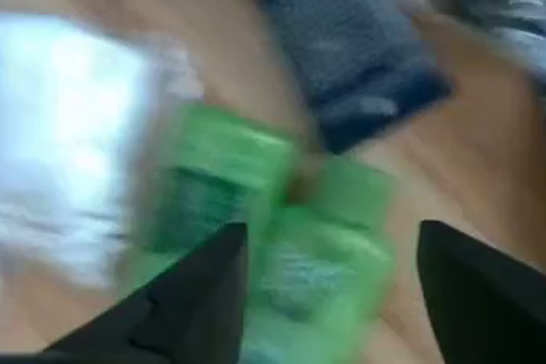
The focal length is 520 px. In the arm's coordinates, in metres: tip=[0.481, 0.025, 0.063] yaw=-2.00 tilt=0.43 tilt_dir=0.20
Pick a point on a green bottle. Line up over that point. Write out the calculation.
Green bottle: pixel (229, 160)
Where the gripper would land: (370, 210)
Error right in the picture ≈ -0.041 m
Error up in the picture ≈ 0.015 m
Picture right, in the arm's axes = (cos(yaw), sin(yaw)) = (cos(-2.00), sin(-2.00)) = (-0.416, -0.909)
Picture up, in the arm's axes = (-sin(yaw), cos(yaw)) = (0.909, -0.416)
Move = error right * picture right + error up * picture up = -0.041 * (-0.416, -0.909) + 0.015 * (0.909, -0.416) = (0.031, 0.031) m
Target = tip + move = (0.481, 0.025) + (0.031, 0.031) = (0.512, 0.056) m
Distance to move = sqrt(0.031^2 + 0.031^2) = 0.044 m
Lined up to begin with (within 0.02 m)? 0.044 >= 0.02, so no
